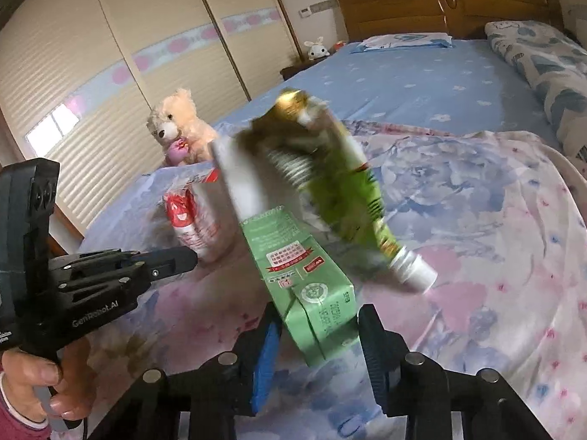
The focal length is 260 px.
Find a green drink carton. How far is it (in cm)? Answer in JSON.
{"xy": [313, 295], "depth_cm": 10.4}
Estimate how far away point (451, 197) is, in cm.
18.1
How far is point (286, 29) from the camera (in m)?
1.82
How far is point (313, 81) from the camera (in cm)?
98.2
